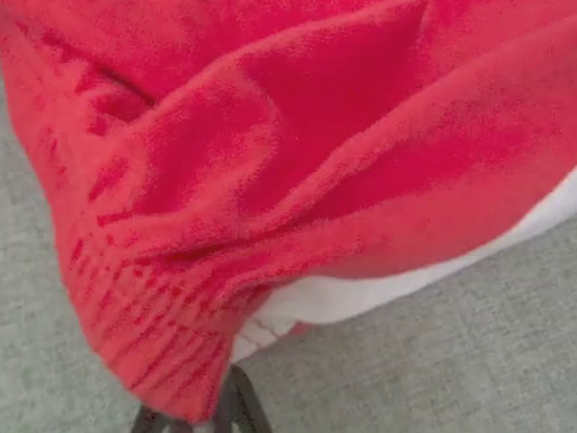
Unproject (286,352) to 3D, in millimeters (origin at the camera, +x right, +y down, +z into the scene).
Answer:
(-1, 27, 126)

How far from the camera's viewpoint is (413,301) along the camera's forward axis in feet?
0.455

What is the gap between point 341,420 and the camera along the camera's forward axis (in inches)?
4.94

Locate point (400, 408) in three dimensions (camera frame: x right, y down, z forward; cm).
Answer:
(2.2, 3.9, 13.0)

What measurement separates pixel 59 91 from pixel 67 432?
0.196 feet

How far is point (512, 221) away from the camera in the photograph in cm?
13.9

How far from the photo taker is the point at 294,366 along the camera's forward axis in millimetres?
126

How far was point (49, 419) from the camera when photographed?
0.109 meters

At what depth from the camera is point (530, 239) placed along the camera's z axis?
0.501 feet

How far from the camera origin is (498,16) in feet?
0.543

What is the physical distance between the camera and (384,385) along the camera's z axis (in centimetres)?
13.1
